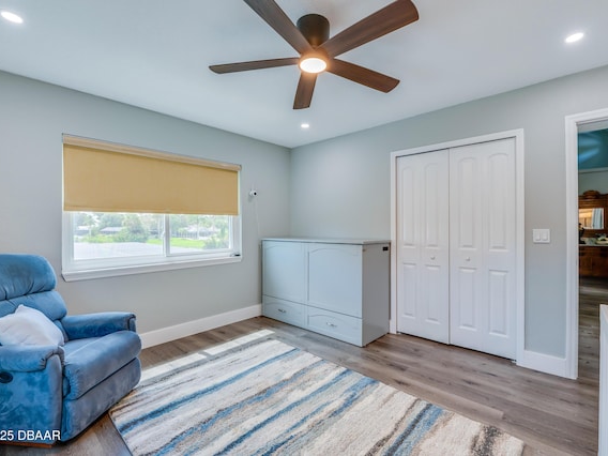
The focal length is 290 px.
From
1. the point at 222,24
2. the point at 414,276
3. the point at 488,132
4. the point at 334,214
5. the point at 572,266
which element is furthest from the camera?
the point at 334,214

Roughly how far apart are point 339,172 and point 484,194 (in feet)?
5.85

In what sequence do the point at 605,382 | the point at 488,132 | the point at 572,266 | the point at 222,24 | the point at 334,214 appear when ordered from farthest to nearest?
the point at 334,214 → the point at 488,132 → the point at 572,266 → the point at 222,24 → the point at 605,382

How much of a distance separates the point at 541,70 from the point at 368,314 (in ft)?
8.61

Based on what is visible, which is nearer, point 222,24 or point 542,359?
point 222,24

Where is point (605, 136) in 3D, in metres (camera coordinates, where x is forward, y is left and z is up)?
(6.44, -6.95, 2.11)

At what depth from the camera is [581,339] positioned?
3.02m

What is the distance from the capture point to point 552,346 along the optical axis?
239 cm

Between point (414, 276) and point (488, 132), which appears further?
point (414, 276)

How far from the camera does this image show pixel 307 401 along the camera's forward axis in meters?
2.11

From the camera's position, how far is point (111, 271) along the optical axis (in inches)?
115

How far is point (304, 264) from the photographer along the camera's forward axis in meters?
3.62

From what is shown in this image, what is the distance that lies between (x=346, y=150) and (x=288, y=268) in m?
1.73

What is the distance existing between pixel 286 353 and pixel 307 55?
254 cm

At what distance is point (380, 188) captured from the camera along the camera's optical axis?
353 centimetres

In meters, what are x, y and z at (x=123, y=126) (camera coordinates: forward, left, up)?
(3.03, 1.79, 1.01)

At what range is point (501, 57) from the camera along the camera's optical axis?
2.08 metres

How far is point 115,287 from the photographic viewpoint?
2964mm

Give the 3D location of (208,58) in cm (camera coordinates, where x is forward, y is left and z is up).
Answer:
(221, 70, 125)

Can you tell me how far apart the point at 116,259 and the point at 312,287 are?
2089 mm

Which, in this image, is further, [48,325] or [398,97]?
[398,97]

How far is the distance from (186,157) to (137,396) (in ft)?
7.92

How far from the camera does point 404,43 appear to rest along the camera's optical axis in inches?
76.5
